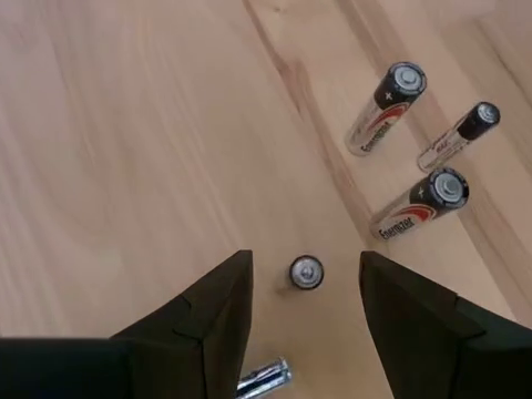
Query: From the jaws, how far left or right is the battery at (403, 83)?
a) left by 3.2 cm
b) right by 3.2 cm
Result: b
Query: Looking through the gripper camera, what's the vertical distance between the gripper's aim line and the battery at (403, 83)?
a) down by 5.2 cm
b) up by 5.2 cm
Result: b
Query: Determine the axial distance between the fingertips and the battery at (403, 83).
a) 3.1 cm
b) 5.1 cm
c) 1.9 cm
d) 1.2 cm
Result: a
